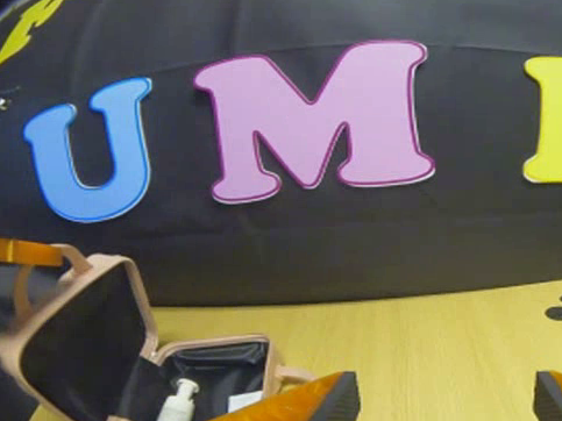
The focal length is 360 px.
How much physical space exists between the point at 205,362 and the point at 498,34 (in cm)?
75.4

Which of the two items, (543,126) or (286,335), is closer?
(543,126)

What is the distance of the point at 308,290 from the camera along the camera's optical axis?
2.224 feet

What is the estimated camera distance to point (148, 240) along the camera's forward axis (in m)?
0.703

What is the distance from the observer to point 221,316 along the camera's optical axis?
0.740m

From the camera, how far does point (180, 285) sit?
74.9 cm

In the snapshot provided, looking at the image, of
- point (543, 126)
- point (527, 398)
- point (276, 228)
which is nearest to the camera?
point (527, 398)

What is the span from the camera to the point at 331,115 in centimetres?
52.2

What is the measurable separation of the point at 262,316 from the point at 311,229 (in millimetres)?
244

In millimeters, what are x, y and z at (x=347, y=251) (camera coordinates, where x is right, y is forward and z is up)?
(120, 621, -84)

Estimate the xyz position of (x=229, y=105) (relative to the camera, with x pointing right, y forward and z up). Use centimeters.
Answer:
(-10.2, 54.6, 19.2)

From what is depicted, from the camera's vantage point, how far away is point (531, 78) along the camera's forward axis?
420mm

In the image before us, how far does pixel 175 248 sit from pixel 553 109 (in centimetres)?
75.3

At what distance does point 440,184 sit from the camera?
1.736 feet

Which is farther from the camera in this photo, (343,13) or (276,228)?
(276,228)

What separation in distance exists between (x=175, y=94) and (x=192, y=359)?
494mm

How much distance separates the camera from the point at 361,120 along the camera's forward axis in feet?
1.688

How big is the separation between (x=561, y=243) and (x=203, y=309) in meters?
0.801

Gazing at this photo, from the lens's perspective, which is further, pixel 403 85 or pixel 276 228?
pixel 276 228

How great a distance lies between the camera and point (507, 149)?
18.75 inches

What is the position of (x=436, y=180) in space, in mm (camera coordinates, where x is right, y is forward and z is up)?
(247, 528, 58)

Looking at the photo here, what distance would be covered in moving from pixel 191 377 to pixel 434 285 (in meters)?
0.502

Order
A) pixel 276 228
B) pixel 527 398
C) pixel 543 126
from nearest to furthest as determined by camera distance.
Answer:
pixel 527 398, pixel 543 126, pixel 276 228
